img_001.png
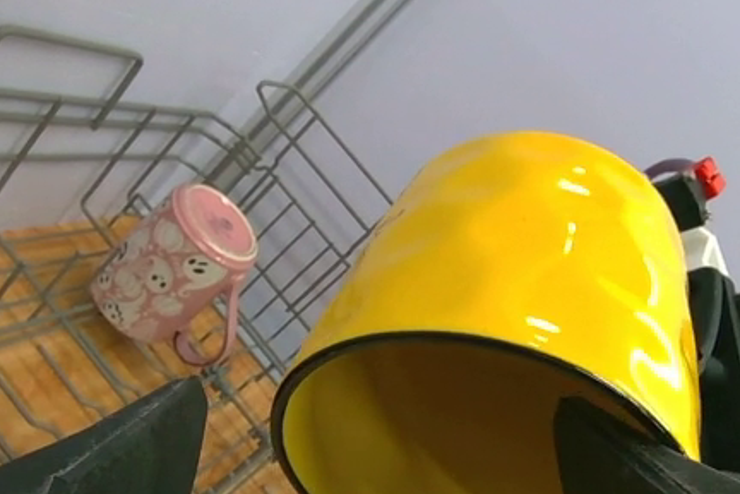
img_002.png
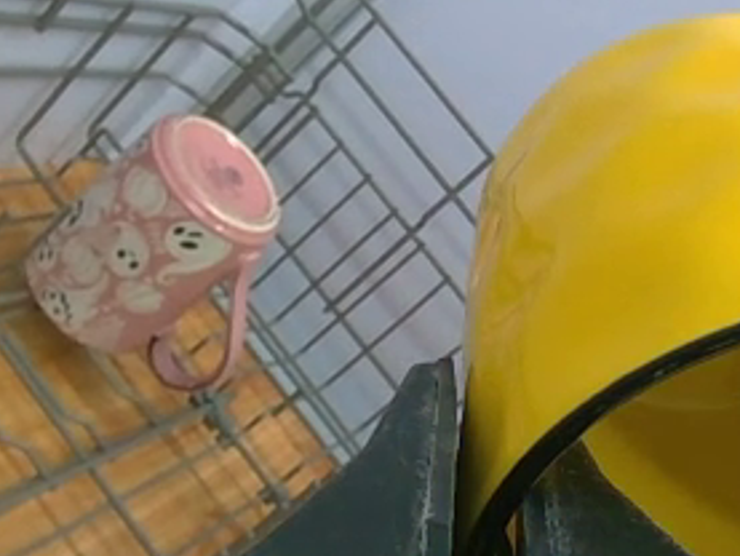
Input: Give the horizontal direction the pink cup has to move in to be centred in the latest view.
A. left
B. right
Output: B.
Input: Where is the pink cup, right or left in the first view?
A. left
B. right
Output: A.
